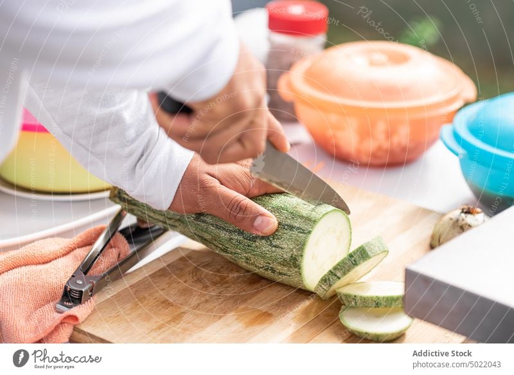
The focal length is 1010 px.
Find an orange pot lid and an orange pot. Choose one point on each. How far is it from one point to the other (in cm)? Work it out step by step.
Orange pot lid: pixel (381, 77), depth: about 113.4 cm
Orange pot: pixel (376, 99), depth: about 114.2 cm
Difference in the image plane: about 2.4 cm
Depth difference = 114.2 - 113.4 = 0.8 cm
Distance = sqrt(difference in the image plane^2 + depth difference^2) = sqrt(2.4^2 + 0.8^2) = 2.5 cm
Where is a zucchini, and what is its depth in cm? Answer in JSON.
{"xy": [268, 253], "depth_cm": 97.8}
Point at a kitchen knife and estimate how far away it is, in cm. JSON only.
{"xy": [280, 170], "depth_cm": 91.4}
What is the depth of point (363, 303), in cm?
92.5
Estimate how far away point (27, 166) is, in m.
1.104
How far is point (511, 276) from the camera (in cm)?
82.6
